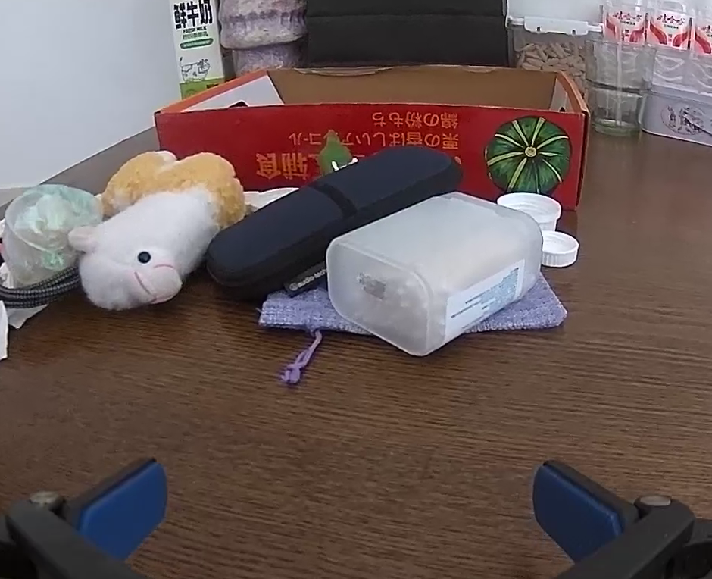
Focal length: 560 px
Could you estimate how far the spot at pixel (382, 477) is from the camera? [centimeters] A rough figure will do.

approximately 18 cm

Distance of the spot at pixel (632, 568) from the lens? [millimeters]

approximately 63 mm

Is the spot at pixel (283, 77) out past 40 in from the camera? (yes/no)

no

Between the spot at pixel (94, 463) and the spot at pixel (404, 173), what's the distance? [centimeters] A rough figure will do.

approximately 20 cm

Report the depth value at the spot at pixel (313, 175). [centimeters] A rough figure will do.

approximately 41 cm

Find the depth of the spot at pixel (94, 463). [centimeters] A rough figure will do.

approximately 19 cm

